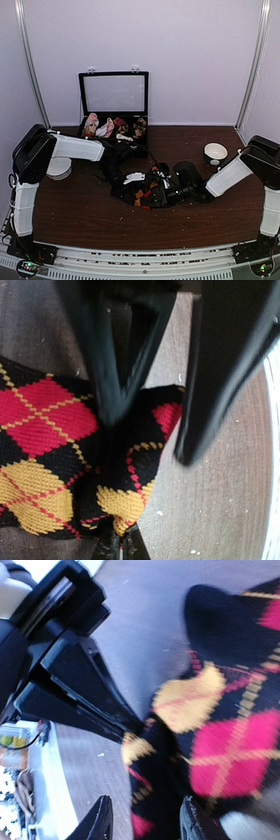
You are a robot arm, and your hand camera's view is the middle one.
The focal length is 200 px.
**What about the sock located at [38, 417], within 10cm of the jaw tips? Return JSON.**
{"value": true}

